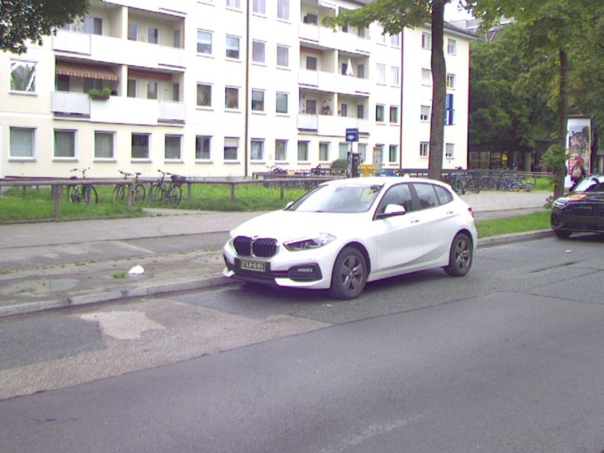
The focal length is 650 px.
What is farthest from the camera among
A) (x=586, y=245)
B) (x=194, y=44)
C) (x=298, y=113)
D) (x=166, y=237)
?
(x=298, y=113)

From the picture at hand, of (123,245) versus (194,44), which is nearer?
(123,245)

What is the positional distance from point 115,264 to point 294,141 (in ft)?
109

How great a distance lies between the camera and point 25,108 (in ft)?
91.6

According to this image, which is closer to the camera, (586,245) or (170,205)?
(586,245)

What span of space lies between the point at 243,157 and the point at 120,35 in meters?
10.6

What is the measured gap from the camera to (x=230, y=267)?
8.62 m

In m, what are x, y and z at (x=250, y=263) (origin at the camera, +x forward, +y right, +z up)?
(7.99, -0.65, -0.43)

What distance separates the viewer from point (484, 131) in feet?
209

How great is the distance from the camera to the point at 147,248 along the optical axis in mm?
10682

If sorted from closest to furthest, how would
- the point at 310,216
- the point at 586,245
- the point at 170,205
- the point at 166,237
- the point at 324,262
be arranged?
the point at 324,262, the point at 310,216, the point at 166,237, the point at 586,245, the point at 170,205

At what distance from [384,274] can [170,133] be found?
91.0 feet

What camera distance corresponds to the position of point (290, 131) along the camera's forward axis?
41.8m

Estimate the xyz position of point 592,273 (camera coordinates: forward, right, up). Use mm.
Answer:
(10110, 4145, -628)

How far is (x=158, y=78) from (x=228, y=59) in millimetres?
4555

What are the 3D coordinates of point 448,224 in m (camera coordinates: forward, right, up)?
(9.61, 2.04, 0.04)

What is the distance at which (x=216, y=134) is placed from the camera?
36944mm

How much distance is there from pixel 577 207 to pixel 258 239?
33.2 feet

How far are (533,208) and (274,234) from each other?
17117mm

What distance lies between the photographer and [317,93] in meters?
45.5

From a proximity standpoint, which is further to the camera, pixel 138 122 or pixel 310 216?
pixel 138 122

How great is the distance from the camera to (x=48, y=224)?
41.9ft

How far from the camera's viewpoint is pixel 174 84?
35.7 m
